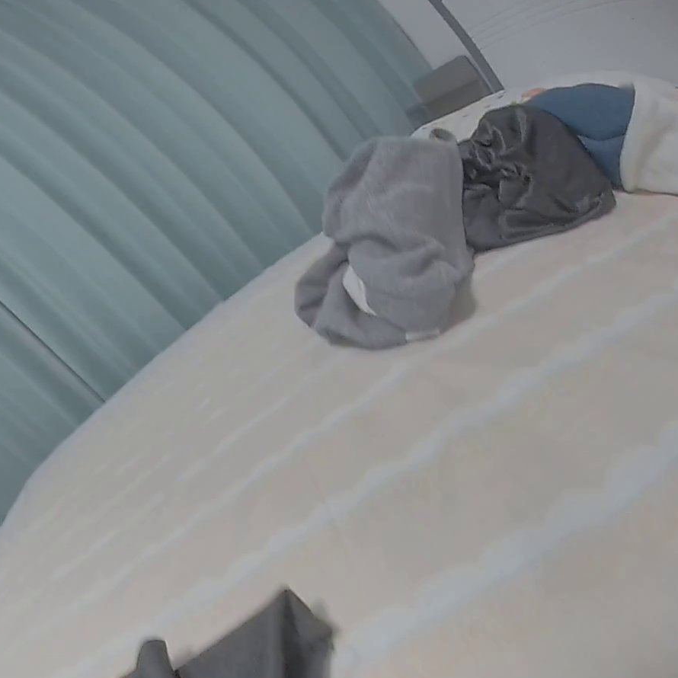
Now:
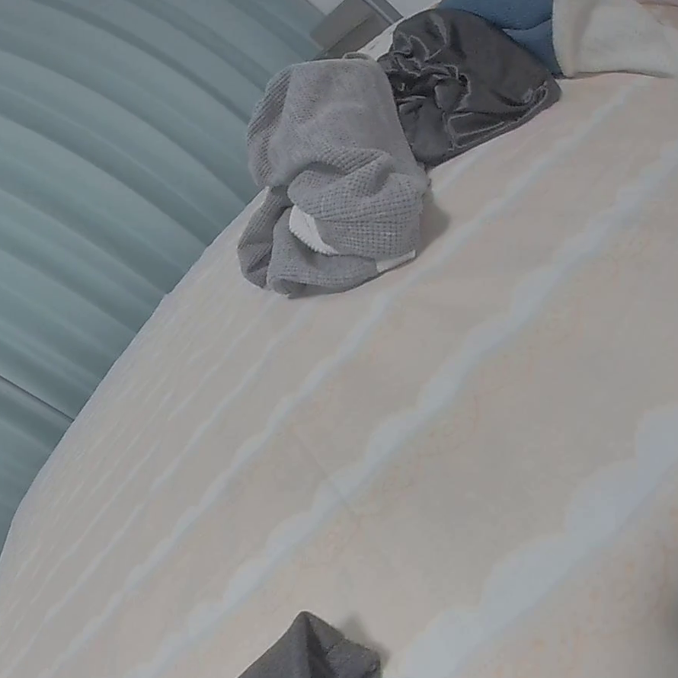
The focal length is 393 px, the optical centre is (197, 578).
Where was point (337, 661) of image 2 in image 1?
[302, 626]
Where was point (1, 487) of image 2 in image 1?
[20, 450]
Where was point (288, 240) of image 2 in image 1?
[339, 293]
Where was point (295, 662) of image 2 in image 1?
[272, 623]
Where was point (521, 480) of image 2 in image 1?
[460, 526]
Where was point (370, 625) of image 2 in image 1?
[331, 609]
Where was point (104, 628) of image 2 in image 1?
[113, 590]
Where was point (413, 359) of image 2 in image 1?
[411, 422]
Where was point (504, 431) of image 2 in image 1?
[459, 490]
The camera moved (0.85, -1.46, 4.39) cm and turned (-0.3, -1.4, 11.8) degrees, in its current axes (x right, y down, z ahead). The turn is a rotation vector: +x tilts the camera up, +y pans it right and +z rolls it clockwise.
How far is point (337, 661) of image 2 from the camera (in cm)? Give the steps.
In image 1: (302, 626)
Lens distortion: too large to triangulate
Estimated depth ≈ 10.9 cm
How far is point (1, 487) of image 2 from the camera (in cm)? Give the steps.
In image 1: (20, 450)
Lens distortion: too large to triangulate
Estimated depth ≈ 160.0 cm
